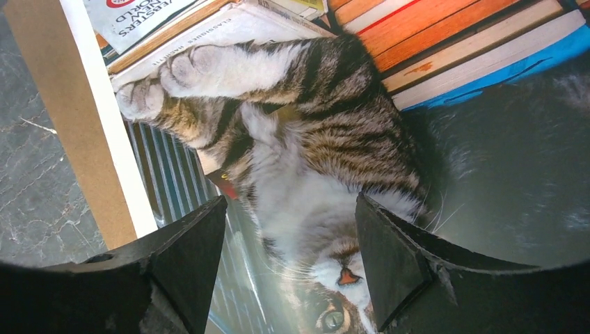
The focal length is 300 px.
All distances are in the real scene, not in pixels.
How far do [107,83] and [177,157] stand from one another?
72 millimetres

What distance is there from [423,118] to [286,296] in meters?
0.118

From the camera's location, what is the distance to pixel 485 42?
0.136 m

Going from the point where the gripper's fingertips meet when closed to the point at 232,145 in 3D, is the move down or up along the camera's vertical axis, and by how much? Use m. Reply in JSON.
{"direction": "up", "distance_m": 0.030}

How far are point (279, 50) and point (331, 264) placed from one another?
0.388ft

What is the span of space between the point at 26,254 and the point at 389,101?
275mm

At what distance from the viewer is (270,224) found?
167 millimetres

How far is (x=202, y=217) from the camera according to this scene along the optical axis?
110 mm

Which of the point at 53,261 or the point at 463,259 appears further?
the point at 53,261

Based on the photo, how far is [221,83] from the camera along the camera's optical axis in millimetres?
173

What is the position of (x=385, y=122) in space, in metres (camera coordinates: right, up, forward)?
(0.046, 0.023, 0.149)

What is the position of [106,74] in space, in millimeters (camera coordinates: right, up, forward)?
(-122, 61, 195)

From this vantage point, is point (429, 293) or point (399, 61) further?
point (399, 61)

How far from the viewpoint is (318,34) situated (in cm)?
15.7

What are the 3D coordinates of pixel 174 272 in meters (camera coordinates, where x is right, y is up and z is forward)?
(-0.033, -0.029, 0.084)

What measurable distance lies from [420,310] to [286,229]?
0.320 ft

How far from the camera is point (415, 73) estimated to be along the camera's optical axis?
145 mm

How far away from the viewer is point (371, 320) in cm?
15.4

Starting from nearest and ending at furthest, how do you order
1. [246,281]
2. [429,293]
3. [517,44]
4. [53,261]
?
[429,293] < [517,44] < [246,281] < [53,261]

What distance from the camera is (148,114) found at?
0.187 meters

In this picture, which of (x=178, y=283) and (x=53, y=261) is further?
(x=53, y=261)

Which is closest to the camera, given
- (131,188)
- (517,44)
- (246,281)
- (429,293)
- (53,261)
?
(429,293)

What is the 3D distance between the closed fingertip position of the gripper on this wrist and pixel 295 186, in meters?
0.015

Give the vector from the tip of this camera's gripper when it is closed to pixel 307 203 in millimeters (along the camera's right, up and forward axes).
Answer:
(9, -2, 11)

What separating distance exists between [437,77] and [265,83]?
0.286ft

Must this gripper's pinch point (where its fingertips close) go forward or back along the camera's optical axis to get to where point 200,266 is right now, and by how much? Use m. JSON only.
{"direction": "back", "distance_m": 0.043}

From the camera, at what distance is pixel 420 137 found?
0.475ft
